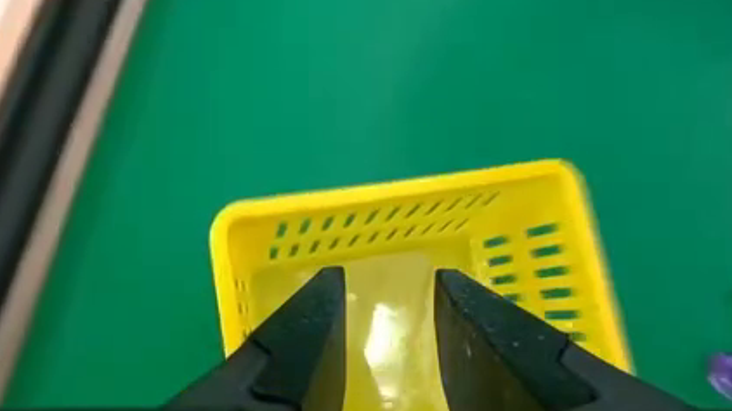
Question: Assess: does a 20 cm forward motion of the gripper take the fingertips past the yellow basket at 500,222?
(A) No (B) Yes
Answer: B

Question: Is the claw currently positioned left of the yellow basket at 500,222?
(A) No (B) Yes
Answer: B

